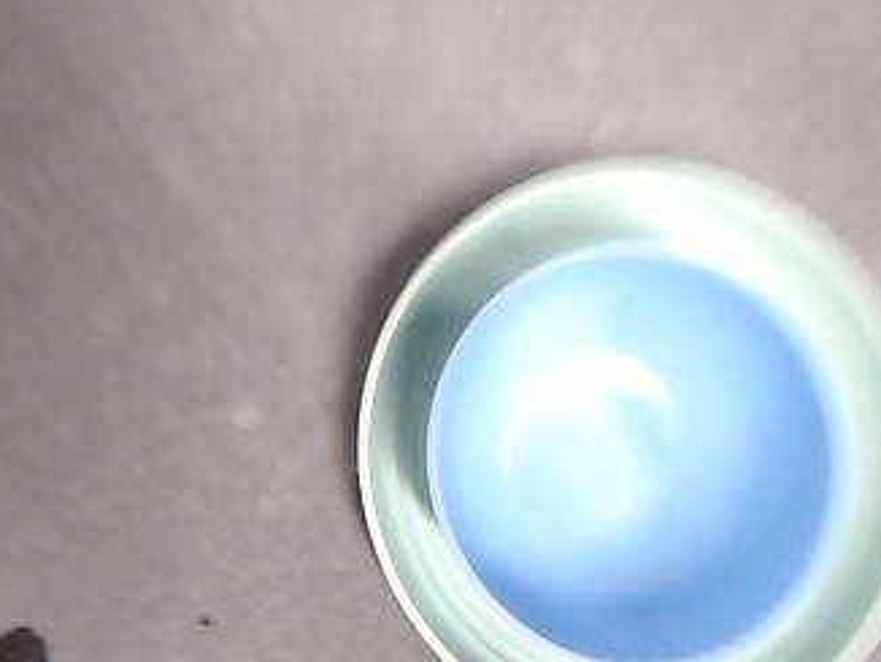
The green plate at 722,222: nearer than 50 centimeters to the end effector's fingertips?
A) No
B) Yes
B) Yes
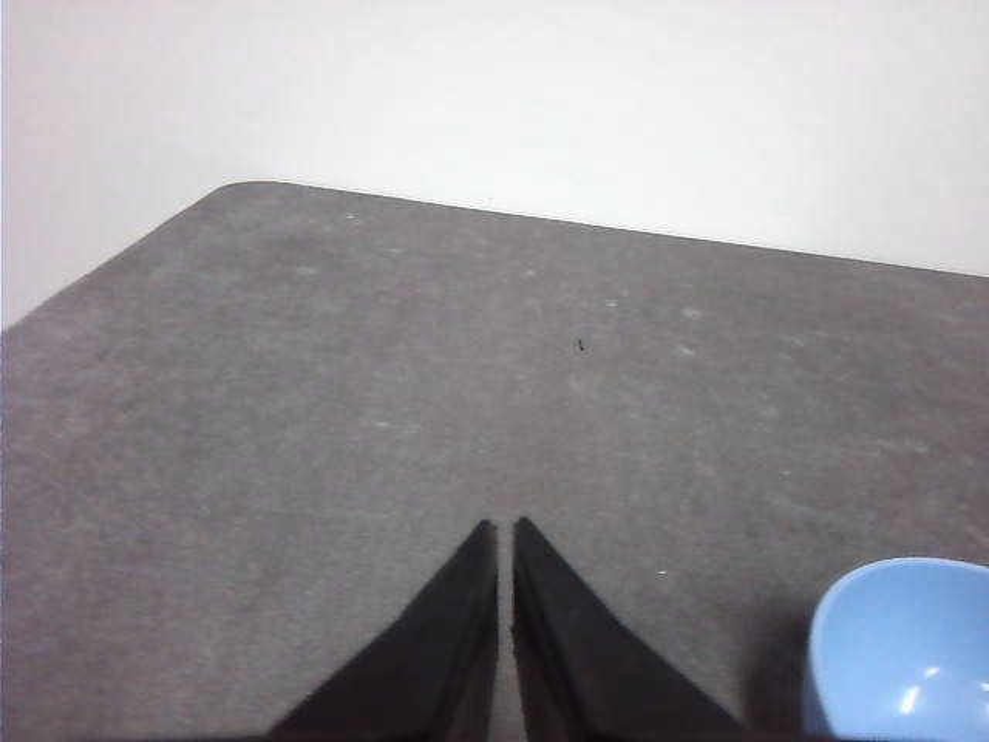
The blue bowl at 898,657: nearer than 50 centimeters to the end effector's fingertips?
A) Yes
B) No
A) Yes
